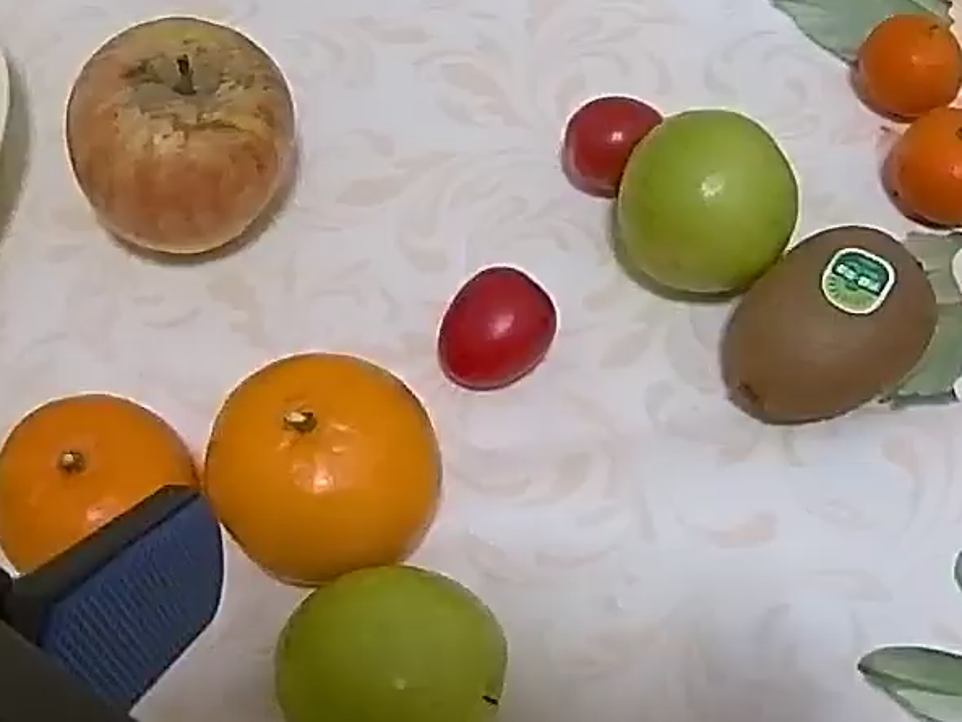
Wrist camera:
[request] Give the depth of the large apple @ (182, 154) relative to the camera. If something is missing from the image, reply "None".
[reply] 33.0 cm
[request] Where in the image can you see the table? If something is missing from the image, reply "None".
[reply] (717, 516)
